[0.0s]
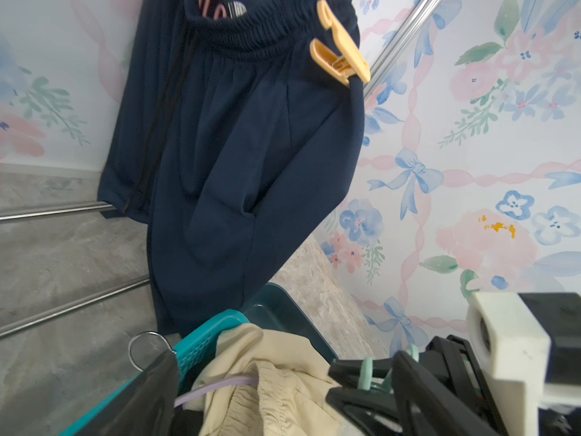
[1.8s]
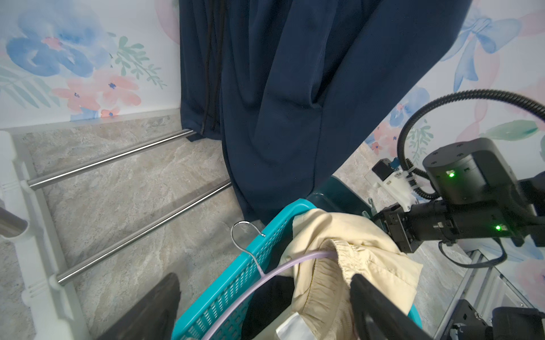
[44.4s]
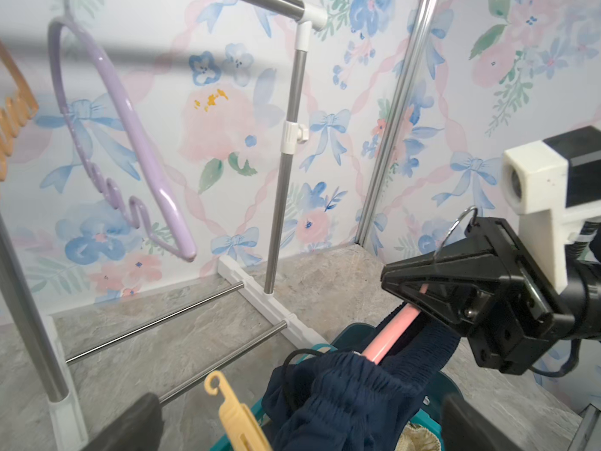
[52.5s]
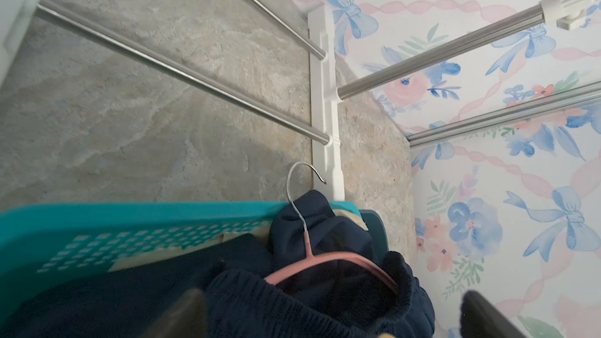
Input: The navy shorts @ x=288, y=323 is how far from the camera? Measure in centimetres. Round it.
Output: Around 18 centimeters.
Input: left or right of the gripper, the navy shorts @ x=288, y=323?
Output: left
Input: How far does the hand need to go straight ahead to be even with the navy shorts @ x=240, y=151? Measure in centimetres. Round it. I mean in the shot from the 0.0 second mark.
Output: Something like 19 centimeters.
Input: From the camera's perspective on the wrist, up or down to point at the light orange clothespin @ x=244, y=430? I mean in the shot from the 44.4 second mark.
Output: Camera frame says down.
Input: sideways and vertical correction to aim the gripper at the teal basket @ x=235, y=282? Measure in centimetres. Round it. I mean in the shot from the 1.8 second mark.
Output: About 5 centimeters to the left and 16 centimeters down.
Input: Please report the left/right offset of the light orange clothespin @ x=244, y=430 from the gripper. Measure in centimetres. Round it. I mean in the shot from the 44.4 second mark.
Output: Looks like 4 centimeters to the left.
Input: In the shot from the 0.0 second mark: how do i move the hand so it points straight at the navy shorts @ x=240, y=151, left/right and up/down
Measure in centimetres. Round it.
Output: 5 centimeters to the left and 4 centimeters up, roughly.
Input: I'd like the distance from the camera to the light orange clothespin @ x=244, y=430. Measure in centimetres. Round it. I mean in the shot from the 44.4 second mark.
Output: I'd estimate 16 centimeters.
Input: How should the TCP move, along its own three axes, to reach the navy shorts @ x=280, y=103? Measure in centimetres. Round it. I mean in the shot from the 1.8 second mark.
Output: Estimate: 1 centimeter to the right, 6 centimeters up and 18 centimeters forward.
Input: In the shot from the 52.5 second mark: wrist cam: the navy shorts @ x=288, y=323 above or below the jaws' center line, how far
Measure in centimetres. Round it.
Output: Approximately 9 centimeters down.
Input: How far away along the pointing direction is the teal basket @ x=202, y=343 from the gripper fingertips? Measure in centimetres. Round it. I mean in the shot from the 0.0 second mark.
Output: 18 centimeters ahead.
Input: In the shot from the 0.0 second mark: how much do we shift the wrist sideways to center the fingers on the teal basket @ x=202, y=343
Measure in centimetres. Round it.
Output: About 12 centimeters to the left, I think.
